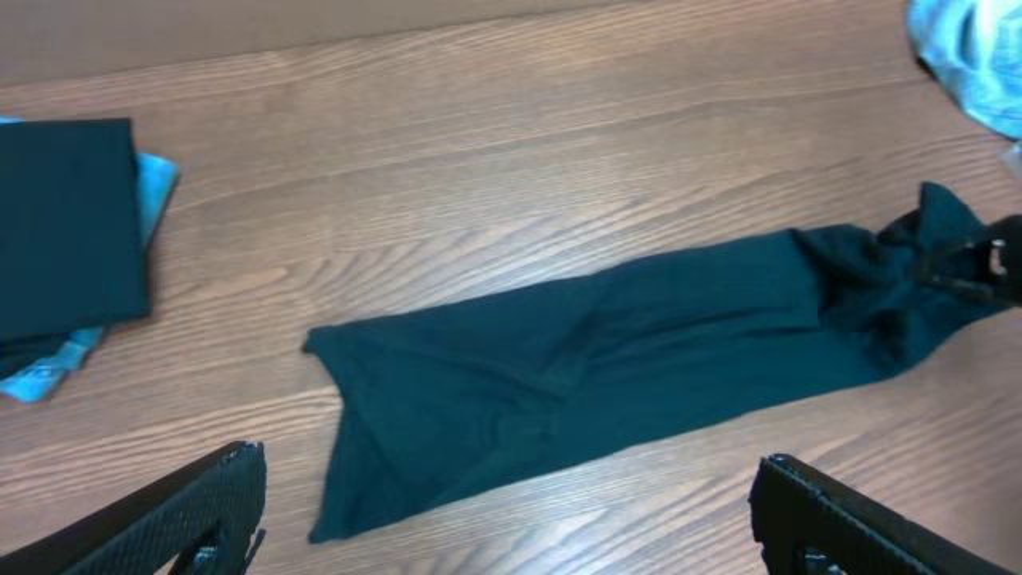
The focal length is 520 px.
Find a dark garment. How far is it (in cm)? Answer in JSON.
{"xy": [508, 384], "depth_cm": 47.5}
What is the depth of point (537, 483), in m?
0.461
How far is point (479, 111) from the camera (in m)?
0.565
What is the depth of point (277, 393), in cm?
46.3
